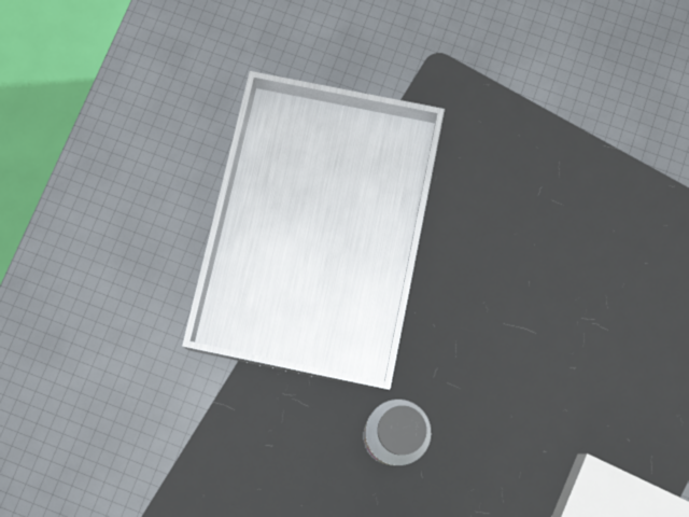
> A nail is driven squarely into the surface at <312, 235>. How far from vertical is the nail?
Roughly 0°
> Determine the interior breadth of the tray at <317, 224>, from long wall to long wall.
Roughly 15 centimeters
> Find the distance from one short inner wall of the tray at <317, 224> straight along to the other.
Roughly 21 centimeters
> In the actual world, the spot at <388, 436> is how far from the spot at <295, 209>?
Roughly 23 centimeters
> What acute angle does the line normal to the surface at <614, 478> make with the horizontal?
Roughly 90°
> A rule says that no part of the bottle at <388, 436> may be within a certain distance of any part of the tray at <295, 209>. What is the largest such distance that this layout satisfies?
Roughly 1 centimeter
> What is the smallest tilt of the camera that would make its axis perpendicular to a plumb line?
Roughly 78°
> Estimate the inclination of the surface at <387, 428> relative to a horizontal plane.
Roughly 0°
